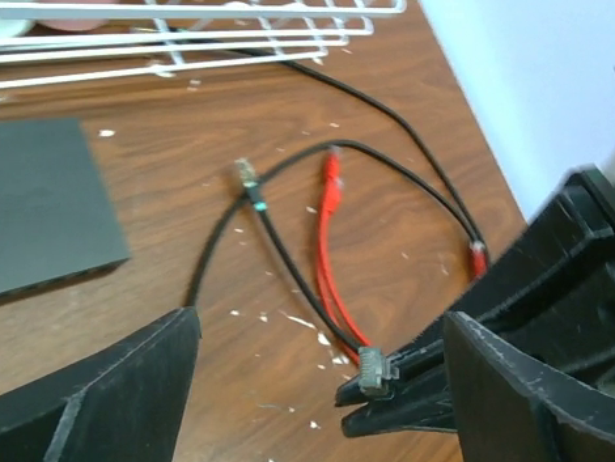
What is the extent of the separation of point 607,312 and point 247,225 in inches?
12.27

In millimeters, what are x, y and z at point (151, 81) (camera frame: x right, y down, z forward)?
(-123, -118, 414)

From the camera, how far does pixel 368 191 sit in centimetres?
52.7

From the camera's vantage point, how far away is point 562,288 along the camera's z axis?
16.7 centimetres

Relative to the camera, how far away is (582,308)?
153 mm

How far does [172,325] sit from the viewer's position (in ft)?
0.424

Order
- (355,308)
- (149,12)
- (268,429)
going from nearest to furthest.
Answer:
(149,12) < (268,429) < (355,308)

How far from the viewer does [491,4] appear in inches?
28.49

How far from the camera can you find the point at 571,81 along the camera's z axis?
675mm

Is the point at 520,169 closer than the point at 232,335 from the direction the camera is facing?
No

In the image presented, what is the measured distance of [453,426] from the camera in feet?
0.662

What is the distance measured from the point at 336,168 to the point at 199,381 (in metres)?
0.238

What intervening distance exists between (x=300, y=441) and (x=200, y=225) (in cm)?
18.2

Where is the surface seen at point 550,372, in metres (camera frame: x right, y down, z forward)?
(0.046, 0.027, 0.094)

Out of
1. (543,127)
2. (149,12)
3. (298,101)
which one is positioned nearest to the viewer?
(149,12)

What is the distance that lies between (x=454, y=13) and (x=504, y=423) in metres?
0.791

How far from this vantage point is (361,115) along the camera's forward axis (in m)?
0.562

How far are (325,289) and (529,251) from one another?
0.940ft

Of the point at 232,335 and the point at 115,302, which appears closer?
the point at 115,302

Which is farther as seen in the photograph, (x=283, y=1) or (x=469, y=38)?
(x=469, y=38)

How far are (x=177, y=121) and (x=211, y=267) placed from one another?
0.122m

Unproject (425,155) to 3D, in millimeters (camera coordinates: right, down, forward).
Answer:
(144, -92, 611)

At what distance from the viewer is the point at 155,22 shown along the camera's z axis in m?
0.425
